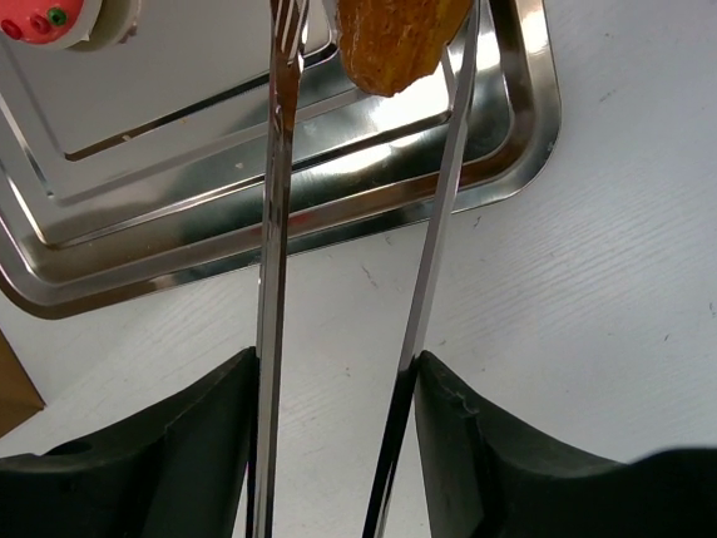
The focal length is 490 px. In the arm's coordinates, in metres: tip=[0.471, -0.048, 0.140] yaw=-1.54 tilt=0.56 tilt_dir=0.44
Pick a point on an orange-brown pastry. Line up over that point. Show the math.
Orange-brown pastry: pixel (391, 44)
Spot straight below the gripper: (403, 254)
Offset right in the image ~ -0.004 m
Offset up in the image ~ 0.097 m
Image right, in the arm's axes = (cos(yaw), sin(yaw)) = (cos(-1.54), sin(-1.54)) = (0.031, -1.000)
Image up, in the arm's axes = (-sin(yaw), cos(yaw)) = (1.000, 0.031)
Move = offset right * image right + offset up * image up = -0.004 * (0.031, -1.000) + 0.097 * (1.000, 0.031) = (0.097, 0.007) m
Goal = tip + move = (0.471, -0.048) + (0.097, 0.007) = (0.568, -0.041) m
Distance to move = sqrt(0.097**2 + 0.007**2) = 0.097 m
Lined up already (within 0.02 m)? 0.097 >= 0.02, so no
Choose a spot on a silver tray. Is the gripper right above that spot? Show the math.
Silver tray: pixel (110, 166)
Spot straight below the gripper: (403, 254)
Offset right in the image ~ -0.169 m
Offset up in the image ~ 0.042 m
Image right, in the arm's axes = (cos(yaw), sin(yaw)) = (cos(-1.54), sin(-1.54)) = (0.031, -1.000)
Image up, in the arm's axes = (-sin(yaw), cos(yaw)) = (1.000, 0.031)
Move = offset right * image right + offset up * image up = -0.169 * (0.031, -1.000) + 0.042 * (1.000, 0.031) = (0.037, 0.170) m
Goal = tip + move = (0.471, -0.048) + (0.037, 0.170) = (0.508, 0.122) m
Distance to move = sqrt(0.037**2 + 0.170**2) = 0.174 m
Lined up (within 0.02 m)? 0.174 >= 0.02, so no
